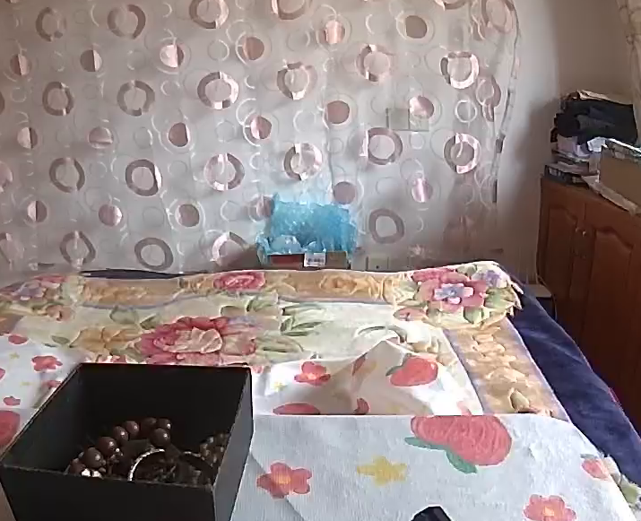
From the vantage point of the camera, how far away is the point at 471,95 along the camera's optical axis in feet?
6.744

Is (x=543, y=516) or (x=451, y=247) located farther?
(x=451, y=247)

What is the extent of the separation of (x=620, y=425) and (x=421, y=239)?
4.554 ft

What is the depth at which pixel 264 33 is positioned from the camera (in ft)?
6.522

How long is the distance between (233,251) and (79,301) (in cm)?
92.0

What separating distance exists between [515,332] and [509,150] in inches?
45.20

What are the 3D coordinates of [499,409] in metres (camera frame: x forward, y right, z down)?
(0.923, 0.327, 0.245)

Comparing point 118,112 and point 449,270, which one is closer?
point 449,270

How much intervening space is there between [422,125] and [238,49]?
0.745m

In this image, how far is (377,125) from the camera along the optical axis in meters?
2.107

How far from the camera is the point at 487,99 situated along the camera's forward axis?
2.061 metres

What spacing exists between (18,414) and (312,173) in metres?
1.854

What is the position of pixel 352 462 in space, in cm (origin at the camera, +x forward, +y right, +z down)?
(35.6, 2.5, 13.4)

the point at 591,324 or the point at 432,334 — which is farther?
the point at 591,324

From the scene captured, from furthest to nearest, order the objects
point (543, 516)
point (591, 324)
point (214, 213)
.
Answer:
point (214, 213)
point (591, 324)
point (543, 516)

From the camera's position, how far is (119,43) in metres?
1.945

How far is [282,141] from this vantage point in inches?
83.73

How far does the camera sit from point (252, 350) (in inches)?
44.69

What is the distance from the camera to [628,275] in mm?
1567

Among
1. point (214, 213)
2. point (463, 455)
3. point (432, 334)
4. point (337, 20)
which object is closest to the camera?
point (463, 455)

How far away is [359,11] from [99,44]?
3.282 feet

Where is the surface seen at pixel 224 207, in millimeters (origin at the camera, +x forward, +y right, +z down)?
(2165, -372, -211)

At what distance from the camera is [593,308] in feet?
5.862
